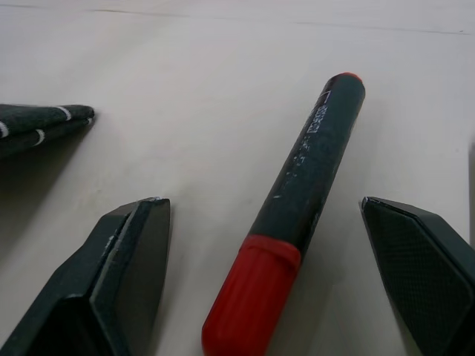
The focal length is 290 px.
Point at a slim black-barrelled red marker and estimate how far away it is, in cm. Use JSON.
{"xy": [240, 324], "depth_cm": 6.5}
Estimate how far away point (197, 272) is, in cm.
8.9
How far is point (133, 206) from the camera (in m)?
0.078
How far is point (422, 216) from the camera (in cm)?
7.3
